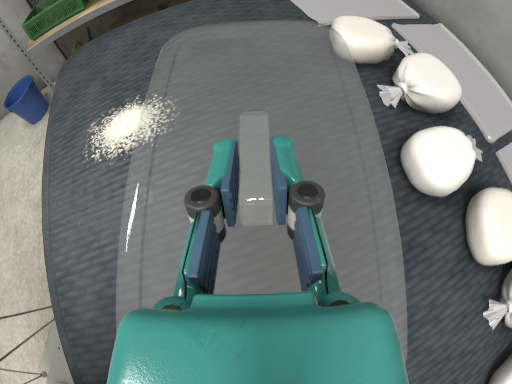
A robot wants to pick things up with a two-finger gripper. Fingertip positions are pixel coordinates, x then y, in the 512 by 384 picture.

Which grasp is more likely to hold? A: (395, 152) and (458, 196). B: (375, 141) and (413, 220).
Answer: A

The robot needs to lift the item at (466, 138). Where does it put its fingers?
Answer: [[400, 139], [458, 193]]

